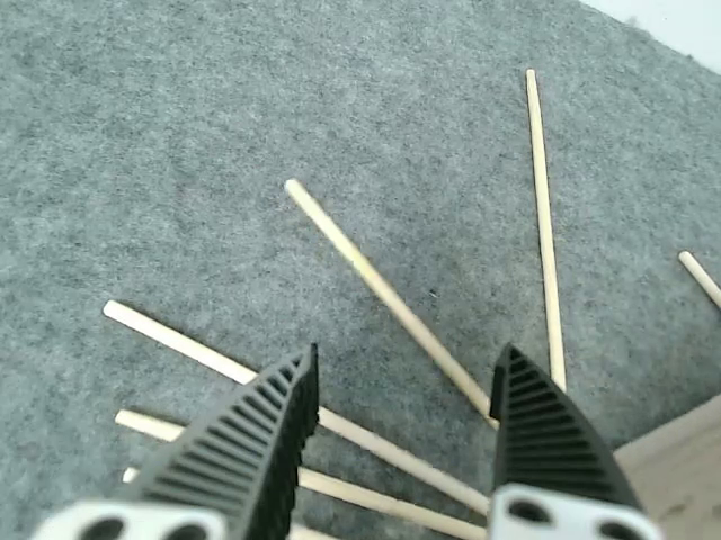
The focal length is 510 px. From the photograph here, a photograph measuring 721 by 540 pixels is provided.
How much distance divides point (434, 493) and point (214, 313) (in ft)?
0.387

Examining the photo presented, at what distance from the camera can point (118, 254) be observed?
21.8 centimetres

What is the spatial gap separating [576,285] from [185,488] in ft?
0.750

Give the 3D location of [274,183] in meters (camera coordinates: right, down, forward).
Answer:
(-0.042, -0.044, 0.247)

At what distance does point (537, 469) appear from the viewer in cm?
8.6

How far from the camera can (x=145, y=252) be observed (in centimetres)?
22.1

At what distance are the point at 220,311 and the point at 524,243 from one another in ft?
0.517

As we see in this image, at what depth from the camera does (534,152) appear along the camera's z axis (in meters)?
0.288

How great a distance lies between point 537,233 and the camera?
0.891 feet

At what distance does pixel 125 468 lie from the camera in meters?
0.187

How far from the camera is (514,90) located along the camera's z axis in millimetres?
309

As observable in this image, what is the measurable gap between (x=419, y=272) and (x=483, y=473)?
9.4 centimetres

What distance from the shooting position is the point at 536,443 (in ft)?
0.302

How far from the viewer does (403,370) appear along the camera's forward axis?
0.228 metres

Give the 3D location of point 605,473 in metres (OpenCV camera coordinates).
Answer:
(0.040, 0.033, 0.083)

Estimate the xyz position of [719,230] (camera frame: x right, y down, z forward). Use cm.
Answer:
(20.8, -2.5, 29.5)

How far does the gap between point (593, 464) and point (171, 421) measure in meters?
0.159

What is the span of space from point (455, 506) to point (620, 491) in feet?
0.456
